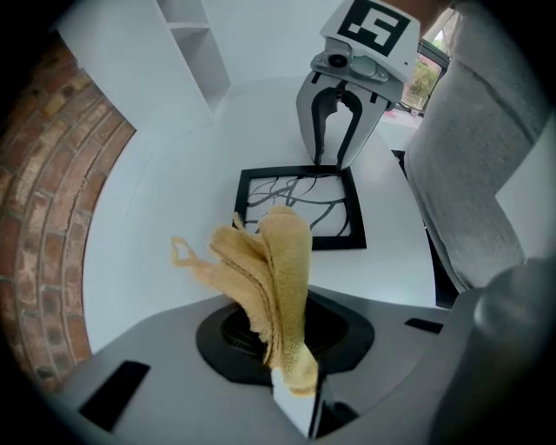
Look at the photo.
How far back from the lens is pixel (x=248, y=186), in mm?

170 mm

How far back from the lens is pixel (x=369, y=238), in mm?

134 mm

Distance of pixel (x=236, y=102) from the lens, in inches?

11.5 in

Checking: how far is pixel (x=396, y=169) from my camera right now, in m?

0.162 m

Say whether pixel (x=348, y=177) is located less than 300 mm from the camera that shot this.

yes

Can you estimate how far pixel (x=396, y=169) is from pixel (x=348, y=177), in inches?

4.0 in

